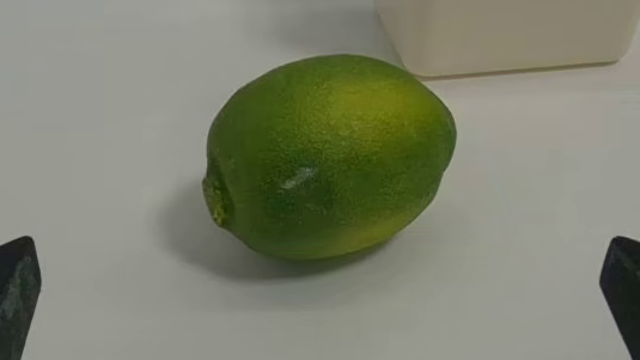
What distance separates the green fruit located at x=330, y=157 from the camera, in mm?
250
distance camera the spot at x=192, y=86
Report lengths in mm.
385
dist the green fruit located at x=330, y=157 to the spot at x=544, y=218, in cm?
10.0
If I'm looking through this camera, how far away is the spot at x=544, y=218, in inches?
11.9
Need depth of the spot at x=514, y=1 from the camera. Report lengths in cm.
36.4
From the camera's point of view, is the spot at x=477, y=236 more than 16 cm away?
Yep.
